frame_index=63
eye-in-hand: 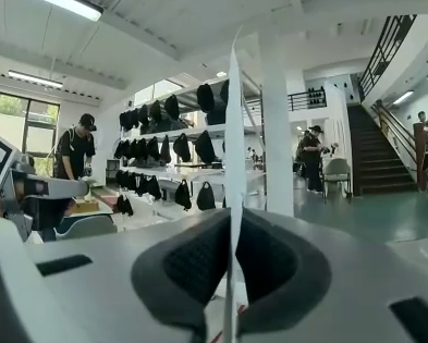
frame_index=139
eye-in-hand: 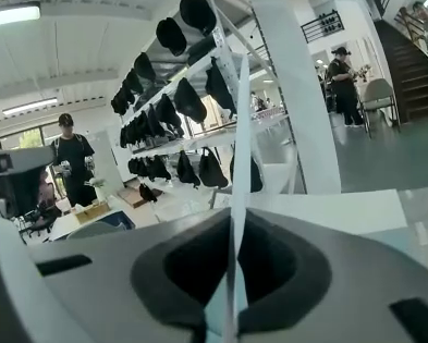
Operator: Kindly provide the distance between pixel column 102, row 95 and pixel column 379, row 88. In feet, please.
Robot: 20.7
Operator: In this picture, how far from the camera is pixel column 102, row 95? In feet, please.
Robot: 13.8
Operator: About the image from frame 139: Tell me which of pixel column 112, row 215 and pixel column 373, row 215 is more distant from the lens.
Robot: pixel column 112, row 215
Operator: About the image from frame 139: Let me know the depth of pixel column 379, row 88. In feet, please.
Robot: 4.0
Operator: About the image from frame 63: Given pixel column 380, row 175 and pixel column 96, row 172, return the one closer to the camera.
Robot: pixel column 380, row 175
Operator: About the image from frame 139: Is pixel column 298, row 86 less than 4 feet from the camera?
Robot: yes
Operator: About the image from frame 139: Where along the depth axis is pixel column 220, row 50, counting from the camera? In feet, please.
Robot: 2.0
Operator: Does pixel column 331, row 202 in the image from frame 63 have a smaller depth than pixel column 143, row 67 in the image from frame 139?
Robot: no
